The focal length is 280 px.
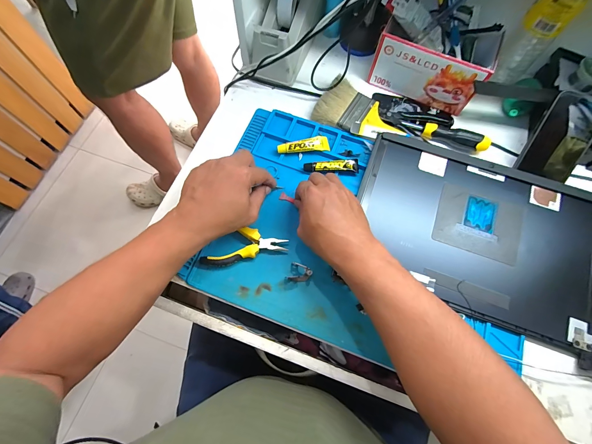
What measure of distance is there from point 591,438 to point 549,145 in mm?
629

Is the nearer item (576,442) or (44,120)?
(576,442)

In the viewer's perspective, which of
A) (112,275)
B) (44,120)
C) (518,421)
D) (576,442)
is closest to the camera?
(518,421)

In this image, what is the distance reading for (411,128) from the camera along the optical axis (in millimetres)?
500

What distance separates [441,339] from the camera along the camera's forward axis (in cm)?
26.6

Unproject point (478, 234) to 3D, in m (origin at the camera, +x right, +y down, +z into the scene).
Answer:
(0.268, 0.018, 0.423)

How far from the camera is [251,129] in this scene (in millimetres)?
484

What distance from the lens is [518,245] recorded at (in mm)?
423

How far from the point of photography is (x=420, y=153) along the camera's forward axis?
465 mm

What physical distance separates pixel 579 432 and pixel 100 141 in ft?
5.764

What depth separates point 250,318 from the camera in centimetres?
43.5

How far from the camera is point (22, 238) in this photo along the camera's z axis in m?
1.173

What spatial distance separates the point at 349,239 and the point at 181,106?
1246 millimetres

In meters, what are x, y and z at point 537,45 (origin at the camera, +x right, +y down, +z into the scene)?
(0.387, -0.283, 0.473)

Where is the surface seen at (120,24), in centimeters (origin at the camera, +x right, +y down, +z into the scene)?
(-39.0, -43.5, 63.1)

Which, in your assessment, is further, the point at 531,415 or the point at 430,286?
the point at 430,286

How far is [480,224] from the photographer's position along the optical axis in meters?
0.429

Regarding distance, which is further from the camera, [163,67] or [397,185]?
[163,67]

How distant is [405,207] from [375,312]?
0.644 ft

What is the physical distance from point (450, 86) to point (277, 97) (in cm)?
29.2

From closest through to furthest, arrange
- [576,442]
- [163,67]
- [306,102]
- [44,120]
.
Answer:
[576,442] < [306,102] < [163,67] < [44,120]

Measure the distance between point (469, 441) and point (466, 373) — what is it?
5.0 cm

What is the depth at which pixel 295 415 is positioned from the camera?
313mm
